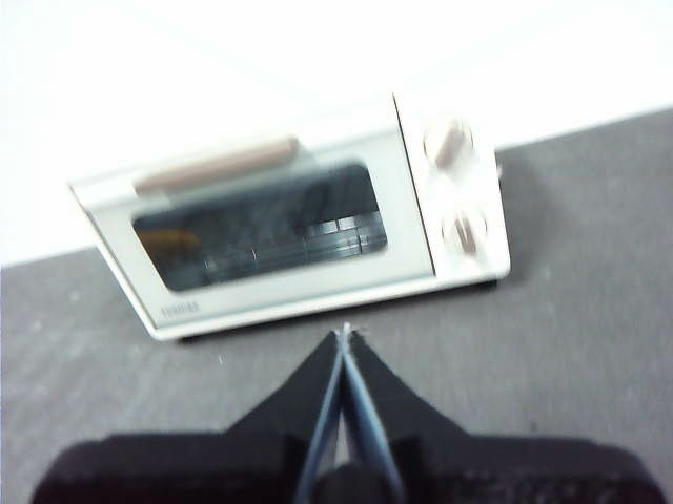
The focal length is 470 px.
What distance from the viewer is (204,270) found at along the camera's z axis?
0.447 meters

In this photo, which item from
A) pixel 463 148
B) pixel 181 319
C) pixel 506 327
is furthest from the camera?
pixel 181 319

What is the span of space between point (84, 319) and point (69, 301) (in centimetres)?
8.9

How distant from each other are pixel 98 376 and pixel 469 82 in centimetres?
61.4

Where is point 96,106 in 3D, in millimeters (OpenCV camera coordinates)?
(-399, -232, 764)

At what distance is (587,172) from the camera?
59.3 centimetres

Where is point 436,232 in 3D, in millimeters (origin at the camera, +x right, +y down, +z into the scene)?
(77, -15, 399)

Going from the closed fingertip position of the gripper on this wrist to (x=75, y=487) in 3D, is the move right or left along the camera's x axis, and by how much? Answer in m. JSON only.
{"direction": "left", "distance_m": 0.030}

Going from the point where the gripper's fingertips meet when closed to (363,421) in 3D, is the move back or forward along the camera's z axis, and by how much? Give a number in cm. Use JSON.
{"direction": "back", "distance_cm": 4.0}

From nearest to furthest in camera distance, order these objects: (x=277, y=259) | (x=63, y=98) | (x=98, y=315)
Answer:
(x=277, y=259) → (x=98, y=315) → (x=63, y=98)

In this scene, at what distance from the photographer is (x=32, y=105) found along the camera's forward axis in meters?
0.773

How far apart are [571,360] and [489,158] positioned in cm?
16.1

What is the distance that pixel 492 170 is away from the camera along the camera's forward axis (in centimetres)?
36.7

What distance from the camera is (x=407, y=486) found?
0.065 meters

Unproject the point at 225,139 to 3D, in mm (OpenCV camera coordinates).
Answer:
(-95, -89, 377)

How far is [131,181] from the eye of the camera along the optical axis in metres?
0.402

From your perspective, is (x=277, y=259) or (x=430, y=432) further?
(x=277, y=259)

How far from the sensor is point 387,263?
42.3 cm

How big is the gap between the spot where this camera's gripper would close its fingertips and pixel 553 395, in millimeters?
249

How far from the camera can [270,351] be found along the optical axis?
456mm

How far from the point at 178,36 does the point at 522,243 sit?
56.8 centimetres

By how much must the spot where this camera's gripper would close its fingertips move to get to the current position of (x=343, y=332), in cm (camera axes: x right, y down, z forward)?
(-0.1, 5.2, 31.8)

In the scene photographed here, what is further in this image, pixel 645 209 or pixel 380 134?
pixel 645 209

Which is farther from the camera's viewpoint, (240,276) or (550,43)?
(550,43)

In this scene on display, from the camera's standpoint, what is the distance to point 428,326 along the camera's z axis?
1.389ft

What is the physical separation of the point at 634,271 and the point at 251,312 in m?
0.346

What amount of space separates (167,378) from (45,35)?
1.929 ft
